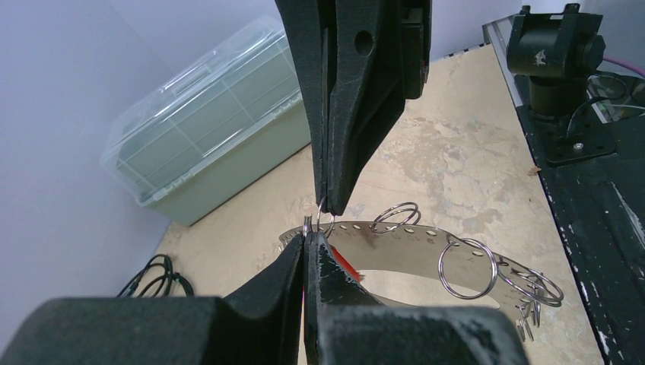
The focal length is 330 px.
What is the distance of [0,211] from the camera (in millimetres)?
509

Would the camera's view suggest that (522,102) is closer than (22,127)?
Yes

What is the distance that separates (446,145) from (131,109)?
1.986 feet

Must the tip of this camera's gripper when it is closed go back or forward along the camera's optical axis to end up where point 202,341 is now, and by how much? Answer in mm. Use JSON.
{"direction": "back", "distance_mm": 116}

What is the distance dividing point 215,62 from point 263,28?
0.364 feet

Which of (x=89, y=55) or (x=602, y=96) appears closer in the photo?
(x=602, y=96)

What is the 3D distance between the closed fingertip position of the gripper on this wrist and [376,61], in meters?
0.093

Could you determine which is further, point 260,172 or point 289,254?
point 260,172

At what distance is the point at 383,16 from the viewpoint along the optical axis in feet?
0.429

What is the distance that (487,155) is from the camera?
465 millimetres

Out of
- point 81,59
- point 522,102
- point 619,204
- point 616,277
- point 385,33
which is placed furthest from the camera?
point 81,59

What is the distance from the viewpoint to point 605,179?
364mm

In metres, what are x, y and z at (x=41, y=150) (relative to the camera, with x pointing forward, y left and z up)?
(0.571, 0.506, 0.062)

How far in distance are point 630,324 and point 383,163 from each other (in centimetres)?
35.3

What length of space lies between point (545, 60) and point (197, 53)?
2.452 ft

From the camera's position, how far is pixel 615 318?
11.39 inches

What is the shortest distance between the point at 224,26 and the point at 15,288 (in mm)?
631

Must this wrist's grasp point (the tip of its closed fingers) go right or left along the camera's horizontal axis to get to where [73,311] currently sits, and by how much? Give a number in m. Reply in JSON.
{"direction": "left", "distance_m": 0.018}

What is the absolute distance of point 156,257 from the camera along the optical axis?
0.655 m

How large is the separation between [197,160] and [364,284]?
1.234 ft

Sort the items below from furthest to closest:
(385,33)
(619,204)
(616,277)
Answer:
(619,204) → (616,277) → (385,33)

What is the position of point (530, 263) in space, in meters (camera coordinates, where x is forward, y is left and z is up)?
(0.351, -0.220, -0.085)

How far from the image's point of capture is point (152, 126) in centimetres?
55.3

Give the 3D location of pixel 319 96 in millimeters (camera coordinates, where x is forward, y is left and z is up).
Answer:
(148, 3, 40)

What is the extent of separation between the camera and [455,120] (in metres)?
0.538

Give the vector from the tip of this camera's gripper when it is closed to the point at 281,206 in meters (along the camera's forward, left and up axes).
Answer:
(0.449, 0.077, -0.014)

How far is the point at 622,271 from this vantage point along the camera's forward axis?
1.009ft
